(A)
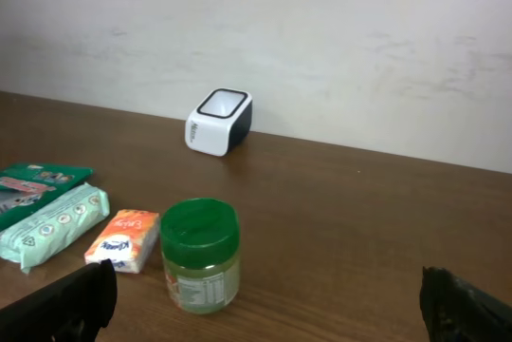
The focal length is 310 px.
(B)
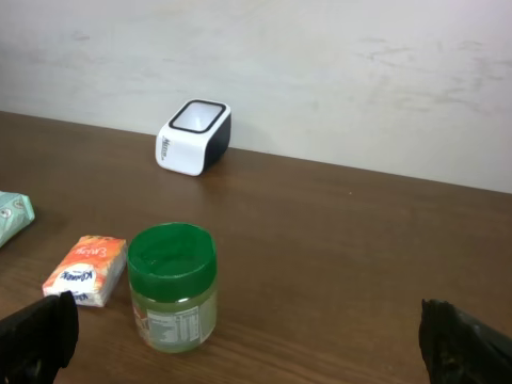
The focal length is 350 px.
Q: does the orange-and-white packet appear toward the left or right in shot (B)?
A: left
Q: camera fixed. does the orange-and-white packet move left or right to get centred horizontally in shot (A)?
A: right
